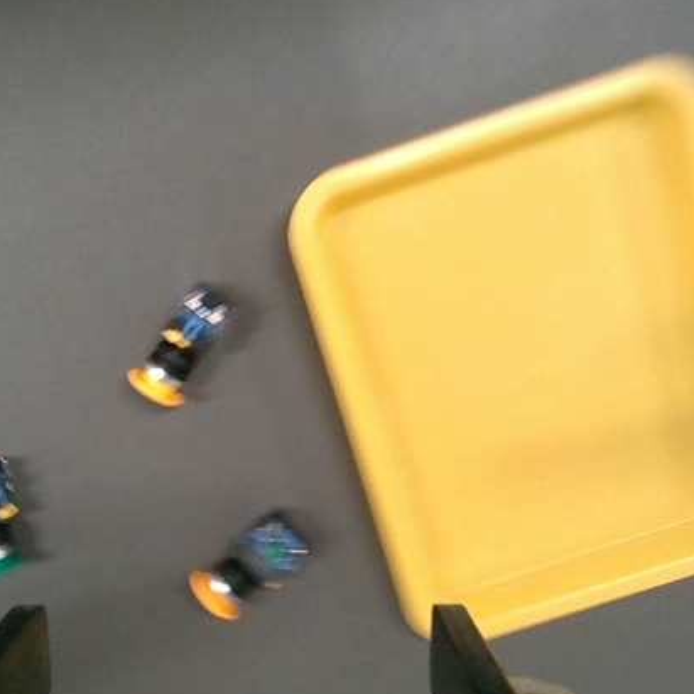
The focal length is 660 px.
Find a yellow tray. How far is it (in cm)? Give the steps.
Pixel: (551, 326)
Edge pixels: (487, 117), (636, 594)
Size in the image = sqrt((636 - 487)^2 + (594 - 117)^2) = 500 px
Physical size: about 33.5 cm
Depth = focal length * physical size / size in the image = 660 * 33.5 / 500 = 44.2 cm
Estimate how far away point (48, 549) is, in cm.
47.4
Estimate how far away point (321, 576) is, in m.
0.479
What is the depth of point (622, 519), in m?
0.469
